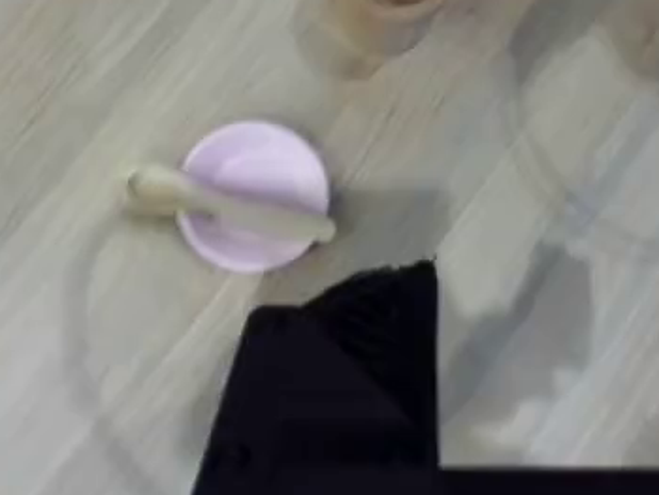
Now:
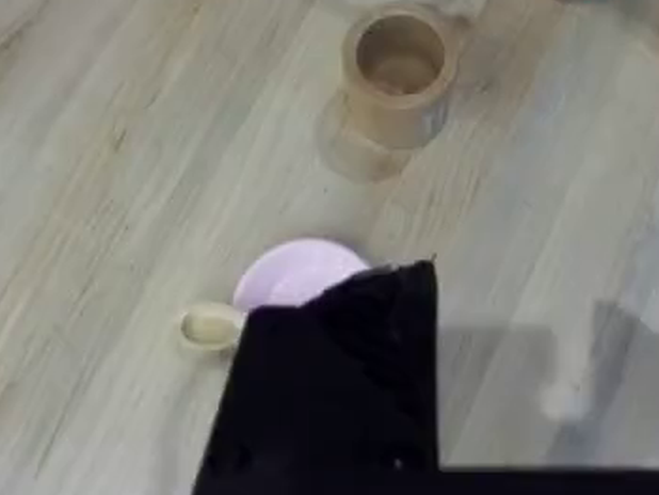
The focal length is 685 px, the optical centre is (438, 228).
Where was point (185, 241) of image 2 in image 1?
[144, 95]
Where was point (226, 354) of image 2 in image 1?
[165, 219]
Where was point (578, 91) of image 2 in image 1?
[555, 37]
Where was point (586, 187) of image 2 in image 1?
[540, 131]
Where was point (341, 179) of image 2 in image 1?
[311, 69]
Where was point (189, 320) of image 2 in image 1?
[135, 178]
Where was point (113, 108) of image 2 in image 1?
out of view
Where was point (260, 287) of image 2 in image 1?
[213, 158]
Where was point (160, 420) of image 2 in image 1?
[93, 263]
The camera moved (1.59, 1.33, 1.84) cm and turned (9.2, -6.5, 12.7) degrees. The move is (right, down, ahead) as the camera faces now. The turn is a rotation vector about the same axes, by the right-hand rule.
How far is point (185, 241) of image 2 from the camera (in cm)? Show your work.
Same point in image 1: (144, 95)
Lens distortion: small
With the camera's turn undone = (144, 95) rotated by (-9.2, 6.5, -12.7) degrees = (225, 265)
Parallax in x = 225 - 185 = 40 px
Pixels from centre = 225 - 438 = -213 px
Depth = (focal length · move right - pixels from centre · move ahead) / parallax = (685 · 1.59 - (-213) · 1.84) / 40 = (1089.15 - (-391.92)) / 40 = 1481.07 / 40 = 37.0 cm
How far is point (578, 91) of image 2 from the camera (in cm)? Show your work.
Same point in image 1: (555, 37)
Lens distortion: small
With the camera's turn undone = (555, 37) rotated by (-9.2, 6.5, -12.7) degrees = (598, 119)
Parallax in y = 119 - 91 = 28 px
Pixels from centre = 119 - 228 = -109 px
Depth = (focal length · move down - pixels from centre · move ahead) / parallax = (685 · 1.33 - (-109) · 1.84) / 28 = (911.05 - (-200.56)) / 28 = 1111.61 / 28 = 39.7 cm
